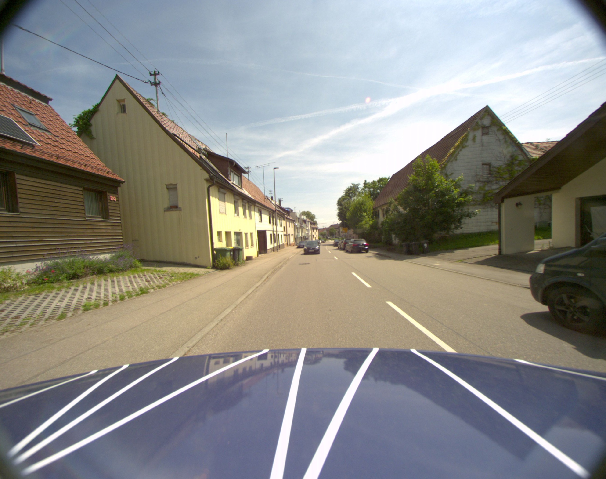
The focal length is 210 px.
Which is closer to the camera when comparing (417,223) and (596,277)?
(596,277)

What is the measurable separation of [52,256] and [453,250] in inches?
786

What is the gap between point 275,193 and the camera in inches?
1002

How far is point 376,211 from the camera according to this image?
102ft

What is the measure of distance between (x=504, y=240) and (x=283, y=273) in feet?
36.4

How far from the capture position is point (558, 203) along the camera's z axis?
10.3 meters

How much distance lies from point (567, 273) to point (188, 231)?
11784 millimetres

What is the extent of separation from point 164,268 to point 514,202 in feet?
55.4

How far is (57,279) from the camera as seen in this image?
5.89m

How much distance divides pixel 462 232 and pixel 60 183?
22.6 m

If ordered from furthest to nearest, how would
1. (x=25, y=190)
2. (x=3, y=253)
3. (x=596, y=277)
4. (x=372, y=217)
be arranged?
(x=372, y=217), (x=25, y=190), (x=3, y=253), (x=596, y=277)

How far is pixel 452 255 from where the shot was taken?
13421 millimetres

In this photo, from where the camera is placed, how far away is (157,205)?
10115 millimetres

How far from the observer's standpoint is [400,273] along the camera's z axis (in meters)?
9.67

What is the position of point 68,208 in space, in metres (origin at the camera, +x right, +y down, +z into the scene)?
(-7.40, -1.04, 6.67)

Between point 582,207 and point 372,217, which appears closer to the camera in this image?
point 582,207

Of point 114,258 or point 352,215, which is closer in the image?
point 114,258

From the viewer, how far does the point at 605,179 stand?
8.80 metres

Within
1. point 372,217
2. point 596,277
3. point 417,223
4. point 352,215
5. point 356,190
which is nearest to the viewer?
point 596,277

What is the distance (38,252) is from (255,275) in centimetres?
635

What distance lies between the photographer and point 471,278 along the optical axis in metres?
8.15

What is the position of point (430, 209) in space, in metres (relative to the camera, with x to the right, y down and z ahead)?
(10.02, -2.54, 16.86)

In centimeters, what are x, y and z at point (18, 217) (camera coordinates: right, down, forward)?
(-737, -62, 550)
